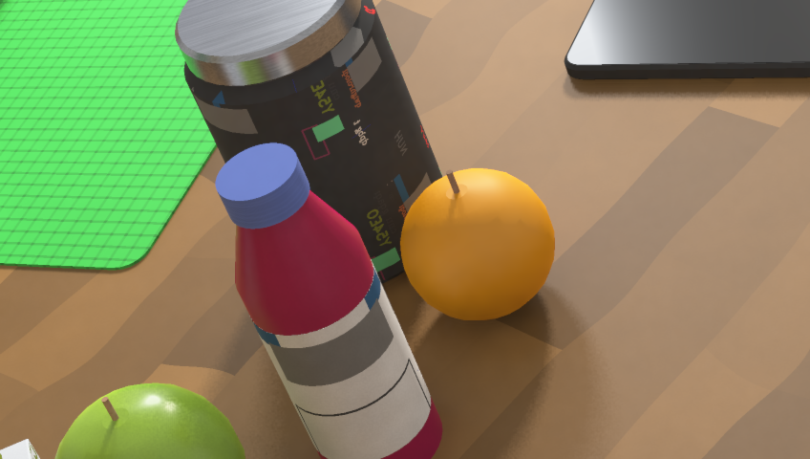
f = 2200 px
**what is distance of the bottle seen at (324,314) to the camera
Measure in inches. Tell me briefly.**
About 30.3 in from the camera.

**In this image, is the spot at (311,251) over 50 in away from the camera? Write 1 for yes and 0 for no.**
0

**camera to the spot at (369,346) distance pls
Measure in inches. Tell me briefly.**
About 31.0 in.

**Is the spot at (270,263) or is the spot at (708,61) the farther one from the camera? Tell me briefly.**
The spot at (708,61) is the farther one.

